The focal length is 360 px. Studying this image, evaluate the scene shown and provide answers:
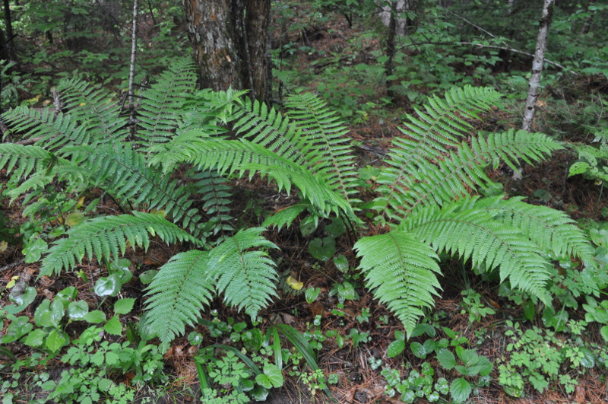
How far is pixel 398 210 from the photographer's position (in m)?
2.78

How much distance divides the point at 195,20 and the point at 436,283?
2.63 m

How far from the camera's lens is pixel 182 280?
2.02m

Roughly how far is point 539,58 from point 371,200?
77.0 inches

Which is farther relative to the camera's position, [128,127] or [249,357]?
[128,127]

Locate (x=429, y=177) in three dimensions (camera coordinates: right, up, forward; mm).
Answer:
(988, 192, 2828)

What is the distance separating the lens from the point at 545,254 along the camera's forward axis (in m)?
2.05

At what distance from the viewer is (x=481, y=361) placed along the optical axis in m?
2.14

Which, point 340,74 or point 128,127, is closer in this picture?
point 128,127

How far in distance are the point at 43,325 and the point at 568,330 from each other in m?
3.26

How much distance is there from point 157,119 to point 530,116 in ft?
10.7

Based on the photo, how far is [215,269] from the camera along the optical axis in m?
2.03

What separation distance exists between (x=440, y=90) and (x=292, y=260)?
3.13 m

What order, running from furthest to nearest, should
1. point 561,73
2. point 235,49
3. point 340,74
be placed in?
point 340,74, point 561,73, point 235,49

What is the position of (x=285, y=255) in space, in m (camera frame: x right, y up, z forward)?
(-0.14, -0.41, 2.77)

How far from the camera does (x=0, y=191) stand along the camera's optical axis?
9.78ft

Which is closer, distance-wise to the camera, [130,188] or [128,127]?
[130,188]

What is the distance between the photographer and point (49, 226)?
2.75 meters

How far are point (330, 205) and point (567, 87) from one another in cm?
381

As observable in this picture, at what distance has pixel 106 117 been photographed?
2.91m

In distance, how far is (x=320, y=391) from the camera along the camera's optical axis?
7.05 ft

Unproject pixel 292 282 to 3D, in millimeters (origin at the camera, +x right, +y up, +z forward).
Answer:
(-84, -571, 2537)

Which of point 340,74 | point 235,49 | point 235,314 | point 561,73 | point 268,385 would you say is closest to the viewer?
point 268,385
